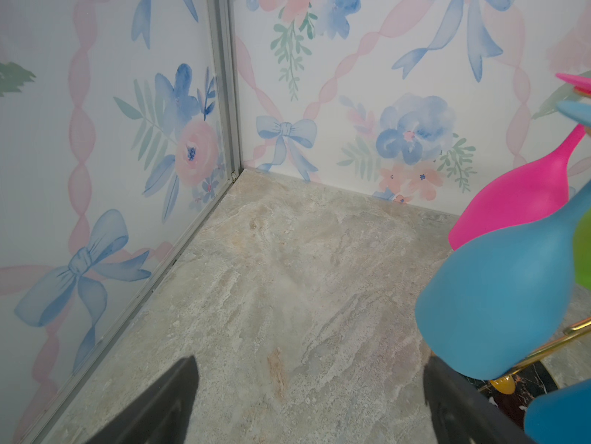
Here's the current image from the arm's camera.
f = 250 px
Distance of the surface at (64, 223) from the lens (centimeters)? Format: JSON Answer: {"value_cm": 28.5}
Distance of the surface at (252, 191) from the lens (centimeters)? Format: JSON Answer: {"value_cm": 56.1}
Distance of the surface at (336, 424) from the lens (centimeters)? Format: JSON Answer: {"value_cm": 27.3}
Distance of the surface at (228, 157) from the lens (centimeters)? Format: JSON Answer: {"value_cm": 62.5}
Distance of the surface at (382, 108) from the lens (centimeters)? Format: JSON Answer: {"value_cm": 50.3}
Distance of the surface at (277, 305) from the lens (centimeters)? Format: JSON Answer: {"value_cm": 37.1}
